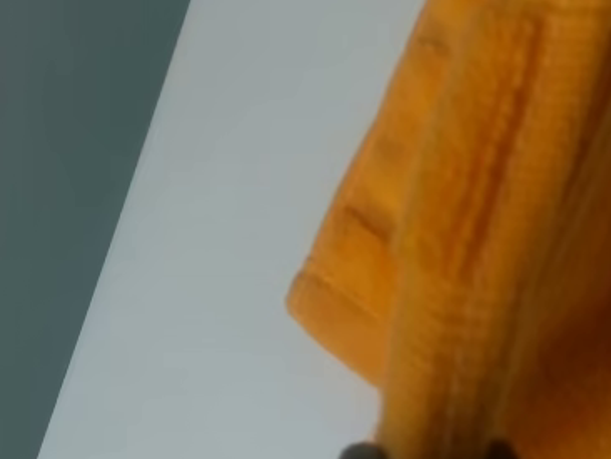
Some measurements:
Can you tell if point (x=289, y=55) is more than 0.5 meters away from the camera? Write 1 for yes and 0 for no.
0
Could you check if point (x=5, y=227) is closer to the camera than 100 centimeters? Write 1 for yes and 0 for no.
1
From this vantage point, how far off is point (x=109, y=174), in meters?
Approx. 0.581 meters.
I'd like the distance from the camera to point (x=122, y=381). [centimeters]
Approx. 38.6 centimeters.
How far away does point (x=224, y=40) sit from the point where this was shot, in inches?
Approx. 14.6 inches.
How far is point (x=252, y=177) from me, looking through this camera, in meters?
Approx. 0.351 meters.
